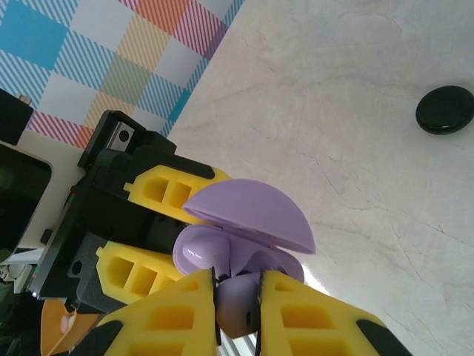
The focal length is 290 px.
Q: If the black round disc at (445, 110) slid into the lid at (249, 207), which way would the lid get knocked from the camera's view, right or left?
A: Left.
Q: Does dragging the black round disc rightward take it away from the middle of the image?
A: Yes.
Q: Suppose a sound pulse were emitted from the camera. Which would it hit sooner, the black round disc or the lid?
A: The lid.
